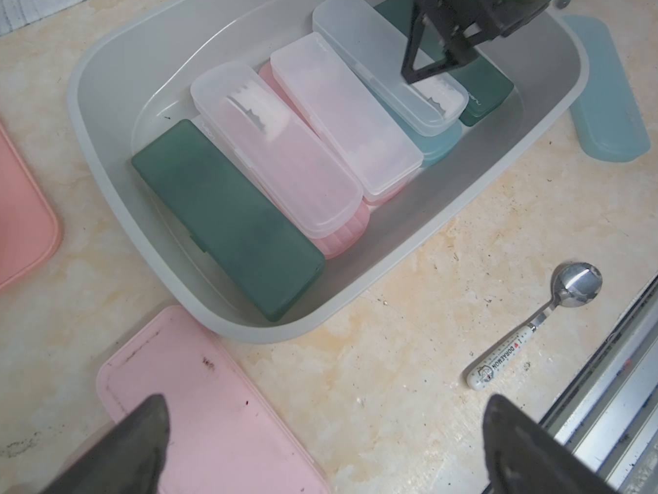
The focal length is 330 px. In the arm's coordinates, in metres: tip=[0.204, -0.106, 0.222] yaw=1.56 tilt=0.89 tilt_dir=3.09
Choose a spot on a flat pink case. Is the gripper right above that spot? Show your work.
Flat pink case: pixel (201, 395)
Spot straight below the gripper: (303, 382)
Gap right in the image ≈ -0.082 m
Gap up in the image ≈ -0.008 m
Image right, in the arm's axes = (cos(yaw), sin(yaw)) = (cos(1.56), sin(1.56)) = (0.011, 1.000)
Image up, in the arm's axes = (-sin(yaw), cos(yaw)) = (-1.000, 0.011)
Move = gap right × image right + gap up × image up = -0.082 × (0.011, 1.000) + (-0.008) × (-1.000, 0.011) = (0.007, -0.082) m
Target = tip + move = (0.204, -0.106) + (0.007, -0.082) = (0.211, -0.188) m
Distance to move = √(0.007² + (-0.082)²) = 0.082 m
Lined up (within 0.02 m)? 0.082 ≥ 0.02, so no
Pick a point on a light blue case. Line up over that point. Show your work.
Light blue case: pixel (439, 146)
Spot straight below the gripper: (303, 382)
Gap right in the image ≈ 0.148 m
Gap up in the image ≈ 0.218 m
Image right, in the arm's axes = (cos(yaw), sin(yaw)) = (cos(1.56), sin(1.56)) = (0.011, 1.000)
Image up, in the arm's axes = (-sin(yaw), cos(yaw)) = (-1.000, 0.011)
Move = gap right × image right + gap up × image up = 0.148 × (0.011, 1.000) + 0.218 × (-1.000, 0.011) = (-0.216, 0.150) m
Target = tip + move = (0.204, -0.106) + (-0.216, 0.150) = (-0.012, 0.044) m
Distance to move = √((-0.216)² + 0.150²) = 0.263 m
Lined up before moving (within 0.02 m)? 0.263 ≥ 0.02, so no
